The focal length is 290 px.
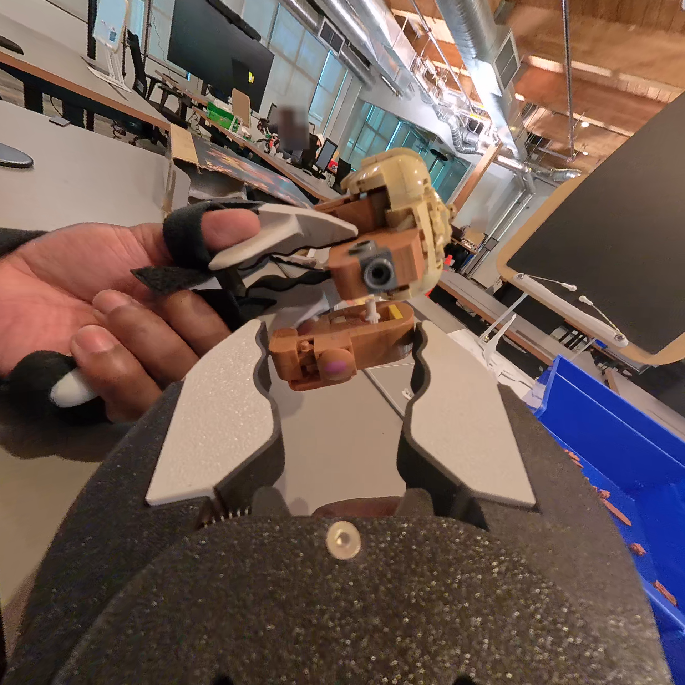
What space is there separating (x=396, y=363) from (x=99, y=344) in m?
0.322

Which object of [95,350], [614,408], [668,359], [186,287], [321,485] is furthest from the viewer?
[668,359]

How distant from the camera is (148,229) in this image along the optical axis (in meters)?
0.149

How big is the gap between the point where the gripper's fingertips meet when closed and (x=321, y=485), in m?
0.126

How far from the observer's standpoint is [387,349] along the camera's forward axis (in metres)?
0.127

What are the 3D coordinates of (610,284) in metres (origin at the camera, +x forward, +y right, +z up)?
(0.509, 0.476, 0.102)

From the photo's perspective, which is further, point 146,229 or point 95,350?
point 146,229

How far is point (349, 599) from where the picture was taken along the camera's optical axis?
0.043 meters

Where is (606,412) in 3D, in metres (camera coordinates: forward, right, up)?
(0.411, 0.377, -0.100)

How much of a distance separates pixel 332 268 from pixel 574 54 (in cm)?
539.0

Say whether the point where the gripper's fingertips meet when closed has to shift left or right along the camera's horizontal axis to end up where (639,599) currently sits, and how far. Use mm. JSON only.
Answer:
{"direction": "right", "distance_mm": 49}

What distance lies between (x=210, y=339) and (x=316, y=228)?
79 millimetres

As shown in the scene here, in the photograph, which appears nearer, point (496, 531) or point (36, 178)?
point (496, 531)

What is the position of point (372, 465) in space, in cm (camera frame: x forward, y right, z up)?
(23.8, 2.5, -10.1)

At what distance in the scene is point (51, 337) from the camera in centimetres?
12.9

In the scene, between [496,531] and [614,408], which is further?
[614,408]

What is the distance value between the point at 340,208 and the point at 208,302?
0.284ft

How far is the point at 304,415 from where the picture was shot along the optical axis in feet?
0.806

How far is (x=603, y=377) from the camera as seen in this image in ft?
5.899

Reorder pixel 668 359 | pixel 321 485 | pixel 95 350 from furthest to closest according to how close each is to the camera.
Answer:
1. pixel 668 359
2. pixel 321 485
3. pixel 95 350

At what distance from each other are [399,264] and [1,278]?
177mm

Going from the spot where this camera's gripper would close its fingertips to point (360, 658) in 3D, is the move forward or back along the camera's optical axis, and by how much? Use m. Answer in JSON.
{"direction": "back", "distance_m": 0.106}

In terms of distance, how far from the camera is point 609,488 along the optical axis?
15.58 inches

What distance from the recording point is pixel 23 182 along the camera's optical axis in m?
0.319

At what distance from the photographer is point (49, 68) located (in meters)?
1.199

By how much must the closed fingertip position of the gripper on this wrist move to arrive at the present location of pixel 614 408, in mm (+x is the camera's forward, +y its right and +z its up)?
(266, 389, -104)

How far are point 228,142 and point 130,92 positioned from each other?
170.4 centimetres
